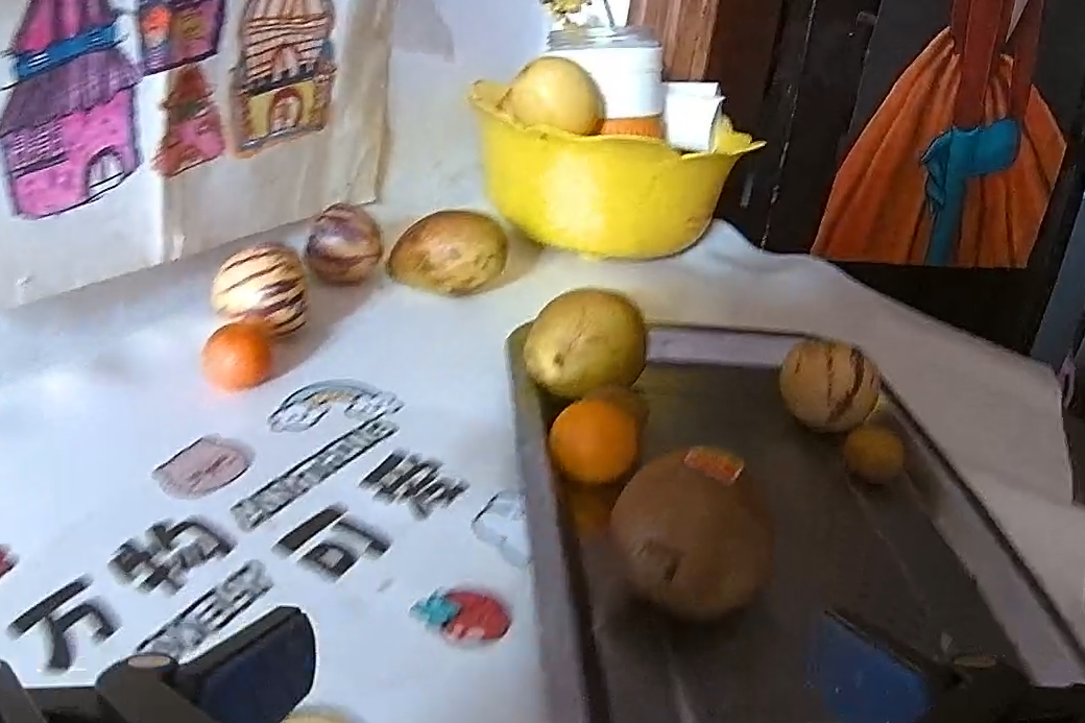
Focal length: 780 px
1. Advising a photographer using on-camera flash on two matching objects: which risks being underexposed, the brown kiwi or the mottled yellow fruit at x=448, y=249?
the mottled yellow fruit
2. To guide a person at the camera from the striped melon to the pear, do I say go right or left?
left
3. If this image were mirrored left-to-right, would the mottled yellow fruit at x=448, y=249 then be to the left or right of the striped melon?
right
4. Spin the picture a full turn in its own plane. Which side of the brown kiwi is the mottled yellow fruit at x=448, y=249 on then, left or right?
left
5. With pixel rows counted downward from the top edge, which has the smaller row number, the brown kiwi or the mottled yellow fruit at x=448, y=249?
the mottled yellow fruit
6. With depth measured from the camera, does `depth(the striped melon) > depth(the brown kiwi)` hold?
yes
